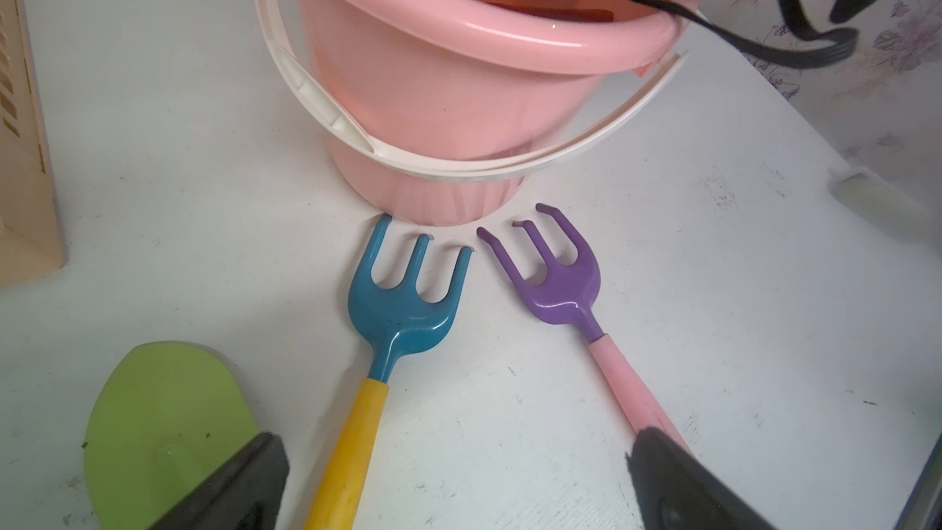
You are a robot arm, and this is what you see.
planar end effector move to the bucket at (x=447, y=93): Left by 0.6 cm / up by 7.1 cm
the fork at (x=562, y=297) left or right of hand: Right
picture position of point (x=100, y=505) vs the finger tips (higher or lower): Lower
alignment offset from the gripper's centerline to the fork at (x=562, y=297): Right by 7.5 cm / down by 6.9 cm
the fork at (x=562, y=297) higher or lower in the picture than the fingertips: Higher
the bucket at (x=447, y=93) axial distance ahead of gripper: 9.9 cm
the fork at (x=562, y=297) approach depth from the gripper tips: 16.1 cm
